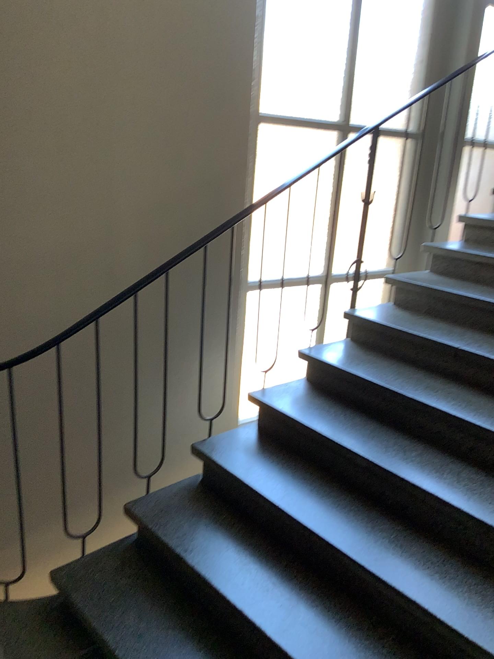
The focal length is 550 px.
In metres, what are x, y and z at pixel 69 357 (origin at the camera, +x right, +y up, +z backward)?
(-0.75, -0.15, -2.31)

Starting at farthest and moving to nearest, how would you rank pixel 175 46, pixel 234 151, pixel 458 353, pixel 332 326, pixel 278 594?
1. pixel 332 326
2. pixel 234 151
3. pixel 458 353
4. pixel 175 46
5. pixel 278 594

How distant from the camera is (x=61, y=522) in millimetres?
2482

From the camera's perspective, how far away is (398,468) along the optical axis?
1.98 metres

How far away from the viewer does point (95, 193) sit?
218 cm

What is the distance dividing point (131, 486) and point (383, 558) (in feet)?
4.45

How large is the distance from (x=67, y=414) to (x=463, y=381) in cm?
173

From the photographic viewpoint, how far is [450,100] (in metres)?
3.37

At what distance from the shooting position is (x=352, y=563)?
5.69 feet

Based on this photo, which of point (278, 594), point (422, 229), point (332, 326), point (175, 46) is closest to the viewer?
point (278, 594)

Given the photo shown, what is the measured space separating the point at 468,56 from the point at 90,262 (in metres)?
2.62

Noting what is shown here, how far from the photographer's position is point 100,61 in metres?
2.05

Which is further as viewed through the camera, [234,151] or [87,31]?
[234,151]

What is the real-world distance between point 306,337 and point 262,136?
1169mm

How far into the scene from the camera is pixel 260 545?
6.49 ft

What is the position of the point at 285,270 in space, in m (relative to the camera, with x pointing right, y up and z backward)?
(0.22, 0.29, -3.07)

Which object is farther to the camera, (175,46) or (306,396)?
(306,396)

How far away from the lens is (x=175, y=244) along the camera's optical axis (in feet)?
8.06

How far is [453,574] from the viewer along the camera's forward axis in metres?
1.69

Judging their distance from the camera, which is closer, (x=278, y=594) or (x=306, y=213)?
(x=278, y=594)

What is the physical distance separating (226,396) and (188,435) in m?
0.29

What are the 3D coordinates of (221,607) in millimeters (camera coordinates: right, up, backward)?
(-82, -944, -1814)

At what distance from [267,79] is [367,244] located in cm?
118
